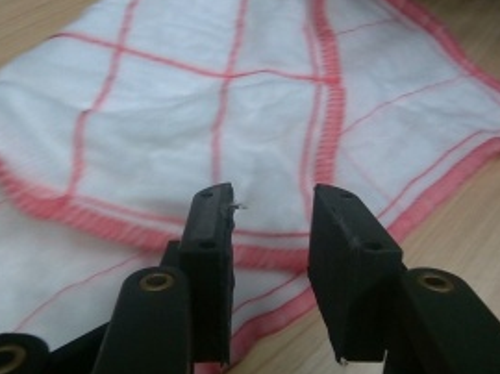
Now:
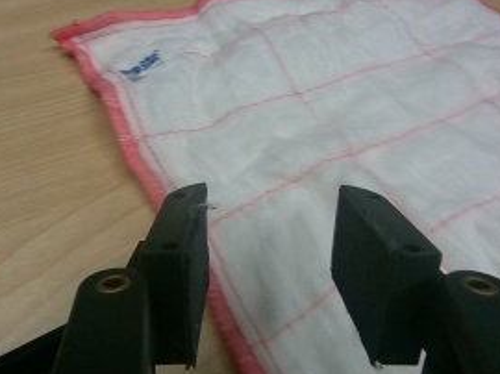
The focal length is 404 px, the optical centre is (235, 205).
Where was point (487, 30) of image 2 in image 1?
out of view
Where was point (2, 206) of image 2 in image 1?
out of view
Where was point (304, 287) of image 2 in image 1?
[28, 316]
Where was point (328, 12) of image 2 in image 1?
out of view
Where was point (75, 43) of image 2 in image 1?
out of view
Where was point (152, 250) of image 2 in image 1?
on the gripper
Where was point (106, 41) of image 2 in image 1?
out of view
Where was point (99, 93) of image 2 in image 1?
out of view
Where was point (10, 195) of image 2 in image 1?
out of view
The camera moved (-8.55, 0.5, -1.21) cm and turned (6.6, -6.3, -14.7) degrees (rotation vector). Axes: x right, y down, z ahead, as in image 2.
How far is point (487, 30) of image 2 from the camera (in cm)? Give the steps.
In image 1: out of view, so can't triangulate
Depth ≈ 25.4 cm
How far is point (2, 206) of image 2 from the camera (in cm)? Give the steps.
In image 1: out of view, so can't triangulate
Depth ≈ 15.1 cm
